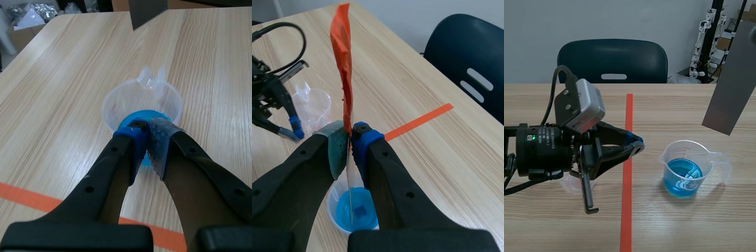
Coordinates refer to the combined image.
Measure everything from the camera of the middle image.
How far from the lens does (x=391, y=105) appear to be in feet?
1.770

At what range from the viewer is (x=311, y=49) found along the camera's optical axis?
669 mm

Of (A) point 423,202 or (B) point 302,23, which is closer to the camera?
(A) point 423,202

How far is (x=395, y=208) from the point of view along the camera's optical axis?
0.062m

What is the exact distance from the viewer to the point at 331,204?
36.9 cm

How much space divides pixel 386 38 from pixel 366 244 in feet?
2.444

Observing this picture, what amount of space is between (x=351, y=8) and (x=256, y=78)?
0.706 metres

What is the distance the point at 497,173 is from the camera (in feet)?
1.441

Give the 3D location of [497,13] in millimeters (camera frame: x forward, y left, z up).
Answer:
(914, -525, 498)

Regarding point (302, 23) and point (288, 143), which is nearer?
point (288, 143)

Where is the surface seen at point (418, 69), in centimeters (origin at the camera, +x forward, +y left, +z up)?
(62.1, -12.2, 16.8)

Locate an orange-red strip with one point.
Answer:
[343, 58]

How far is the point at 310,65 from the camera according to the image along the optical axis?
0.622 meters

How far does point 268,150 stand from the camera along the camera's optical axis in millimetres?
454

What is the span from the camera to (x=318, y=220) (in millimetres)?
375

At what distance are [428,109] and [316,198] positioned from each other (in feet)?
1.555

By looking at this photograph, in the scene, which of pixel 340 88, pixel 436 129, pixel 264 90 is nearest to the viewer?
pixel 264 90

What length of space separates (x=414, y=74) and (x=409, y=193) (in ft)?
1.893
